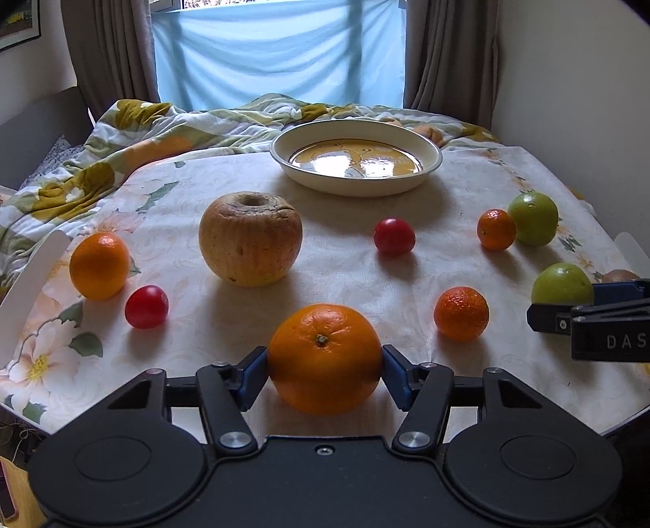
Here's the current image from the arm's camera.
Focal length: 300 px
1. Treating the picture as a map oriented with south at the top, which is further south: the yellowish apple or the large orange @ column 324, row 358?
the yellowish apple
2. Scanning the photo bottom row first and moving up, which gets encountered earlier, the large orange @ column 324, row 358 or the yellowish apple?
the large orange
